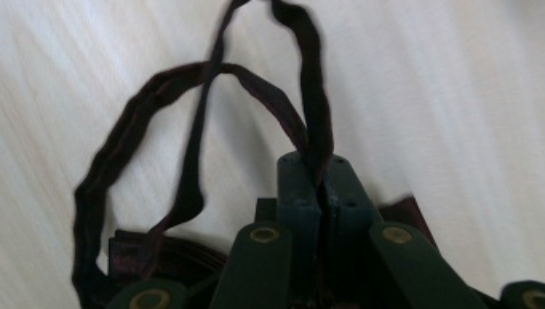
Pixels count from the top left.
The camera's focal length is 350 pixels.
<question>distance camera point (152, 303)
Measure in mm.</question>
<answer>57 mm</answer>
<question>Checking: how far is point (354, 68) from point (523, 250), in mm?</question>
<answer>111 mm</answer>
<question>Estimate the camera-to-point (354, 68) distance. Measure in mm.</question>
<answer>133 mm</answer>
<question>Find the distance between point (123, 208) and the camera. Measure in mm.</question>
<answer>132 mm</answer>
